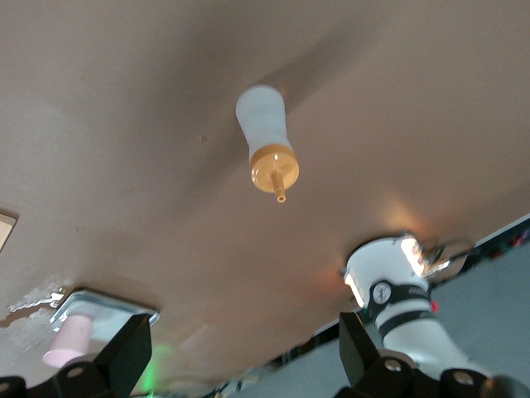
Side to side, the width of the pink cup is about 0.07 m.
